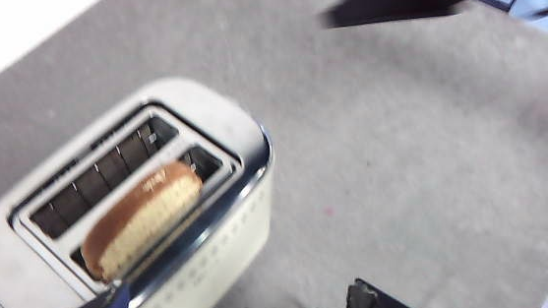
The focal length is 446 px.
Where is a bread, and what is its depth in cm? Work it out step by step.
Location: (143, 219)
Opposite edges: (86, 269), (193, 169)
Size in pixels = √((193 − 86)² + (269 − 169)²) = 146 px
Physical size ≈ 10.9 cm
Depth = focal length × physical size / size in pixels = 446 × 10.9 / 146 = 33.3 cm
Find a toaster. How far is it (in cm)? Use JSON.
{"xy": [204, 254], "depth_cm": 36.3}
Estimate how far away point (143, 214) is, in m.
0.327
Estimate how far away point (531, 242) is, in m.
0.526
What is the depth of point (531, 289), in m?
0.500
